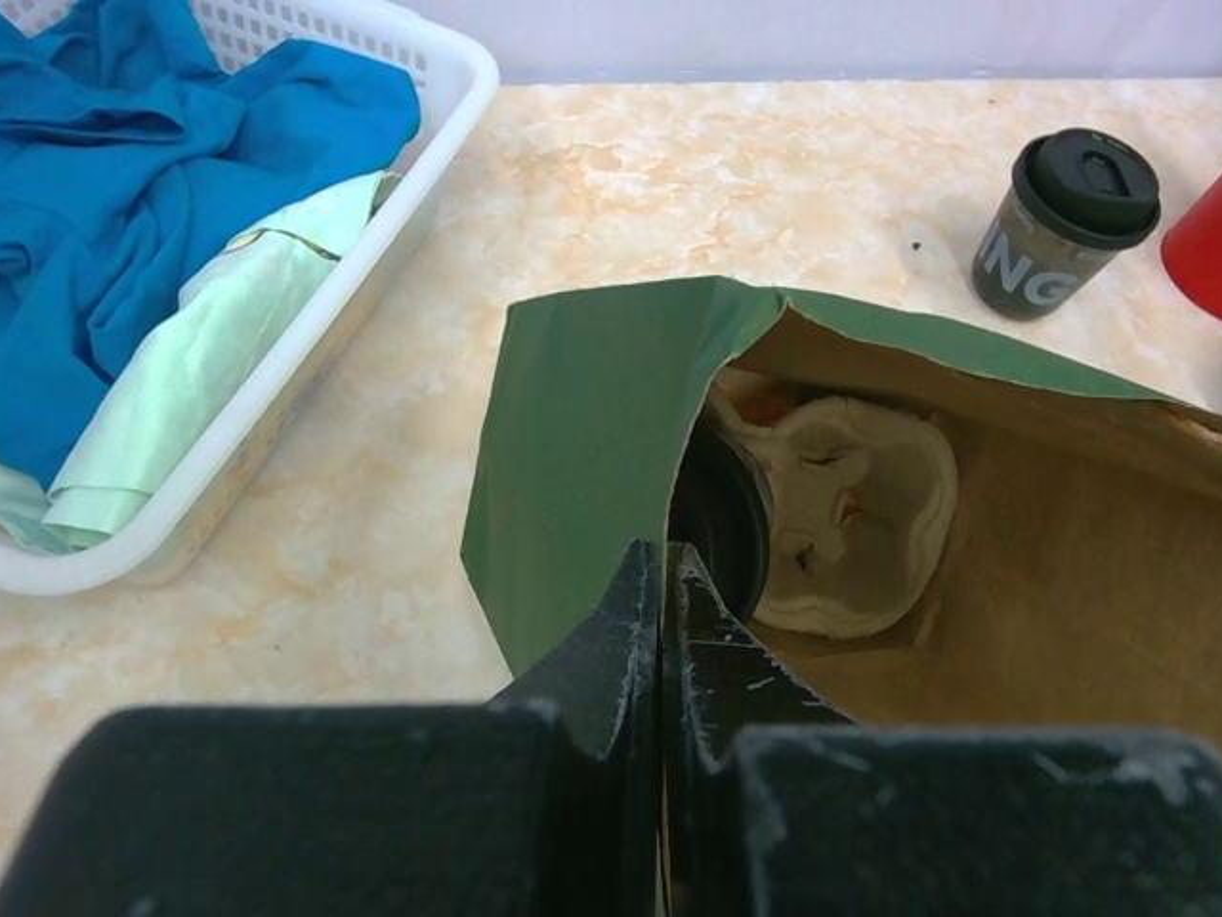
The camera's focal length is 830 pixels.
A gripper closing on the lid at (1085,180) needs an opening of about 0.086 metres.
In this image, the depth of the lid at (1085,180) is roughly 0.471 metres.
